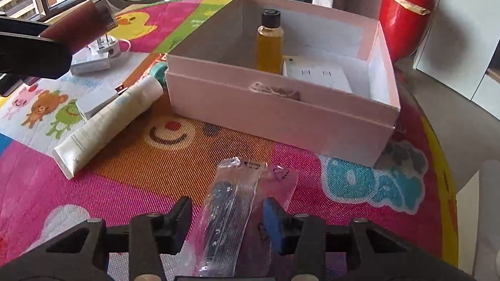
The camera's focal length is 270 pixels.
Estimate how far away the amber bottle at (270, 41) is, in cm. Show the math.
Physical size ≈ 2.8 cm
Opposite edges: (256, 41), (283, 41)
Size in the image = 283 - 256 = 27 px
Distance from the camera = focal length · physical size / size in the image = 270 · 2.8 / 27 = 28.0 cm
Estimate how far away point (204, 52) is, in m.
0.279
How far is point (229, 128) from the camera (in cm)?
24.5
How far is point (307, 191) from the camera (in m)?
0.203
